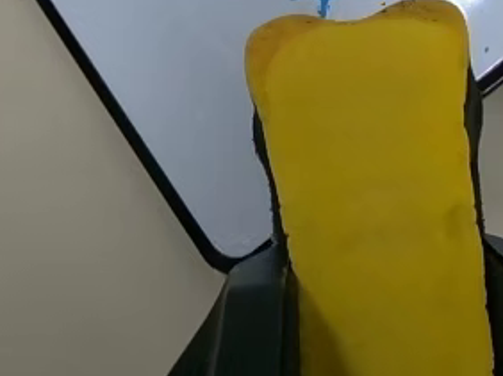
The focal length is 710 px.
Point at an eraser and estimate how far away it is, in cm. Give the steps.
Position in the image: (382, 277)
Opposite edges: (293, 272), (480, 247)
Size in pixels = √((480 − 293)² + (272 − 247)²) = 189 px
Physical size ≈ 2.3 cm
Depth = focal length × physical size / size in pixels = 710 × 2.3 / 189 = 8.6 cm
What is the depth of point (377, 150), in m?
0.09
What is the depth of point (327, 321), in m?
0.08
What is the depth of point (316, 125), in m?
0.09
